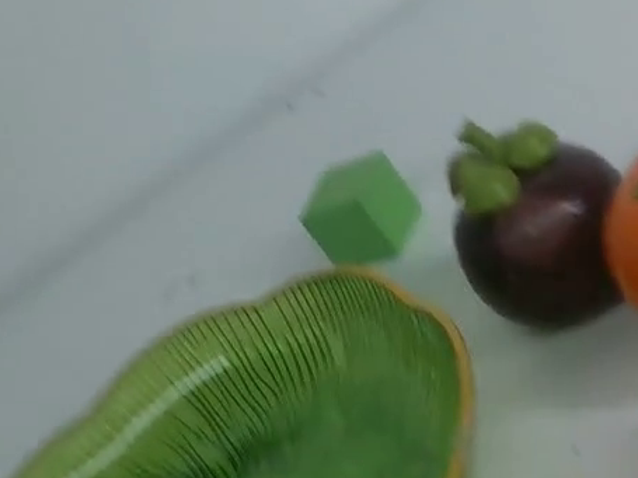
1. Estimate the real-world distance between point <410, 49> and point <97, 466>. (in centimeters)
Looks like 32.2 centimeters.
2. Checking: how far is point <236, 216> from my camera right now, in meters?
Around 0.709 meters.
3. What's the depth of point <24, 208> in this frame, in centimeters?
Close to 80.2 centimeters.
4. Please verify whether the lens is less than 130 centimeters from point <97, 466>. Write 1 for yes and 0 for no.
1
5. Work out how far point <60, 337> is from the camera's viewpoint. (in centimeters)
Roughly 73.1 centimeters.
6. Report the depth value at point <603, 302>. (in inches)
That's 17.5 inches.
